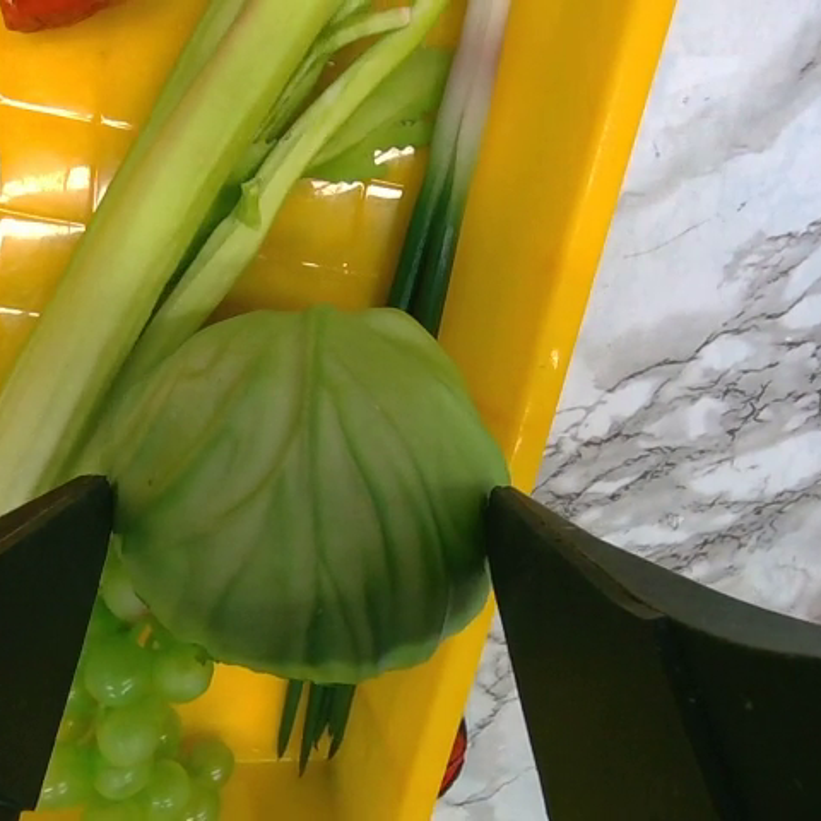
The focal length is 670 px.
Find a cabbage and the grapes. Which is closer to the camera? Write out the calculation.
Cabbage: pixel (310, 488), depth ≈ 12.8 cm
Grapes: pixel (141, 708), depth ≈ 19.5 cm
Comparison: 12.8 < 19.5
Closer: cabbage
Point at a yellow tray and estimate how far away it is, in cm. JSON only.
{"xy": [575, 206], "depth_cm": 15.7}
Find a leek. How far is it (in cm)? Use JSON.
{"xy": [457, 144], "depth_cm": 19.3}
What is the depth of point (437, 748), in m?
0.206
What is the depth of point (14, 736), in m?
0.106
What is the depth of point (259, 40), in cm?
15.0
